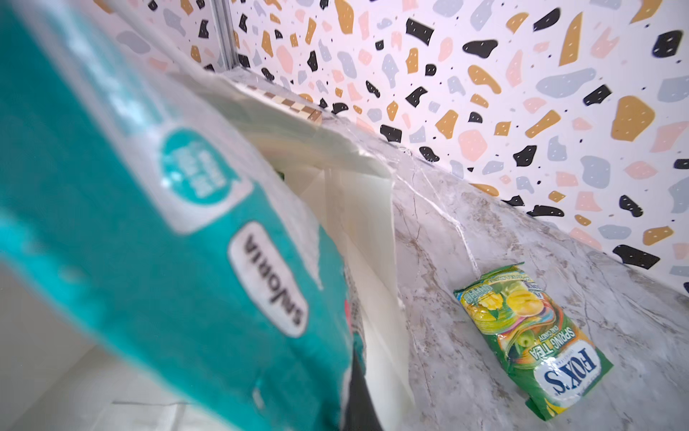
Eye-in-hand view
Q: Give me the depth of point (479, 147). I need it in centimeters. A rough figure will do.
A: Maybe 48 cm.
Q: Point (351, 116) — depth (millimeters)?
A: Estimated at 613 mm.
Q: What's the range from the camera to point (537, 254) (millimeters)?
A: It's 413 mm away.
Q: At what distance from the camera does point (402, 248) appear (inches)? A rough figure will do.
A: Around 15 in.
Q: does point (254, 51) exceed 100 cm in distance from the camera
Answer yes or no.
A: No
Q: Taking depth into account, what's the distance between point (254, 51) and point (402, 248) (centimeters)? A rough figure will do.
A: Estimated: 64 cm.
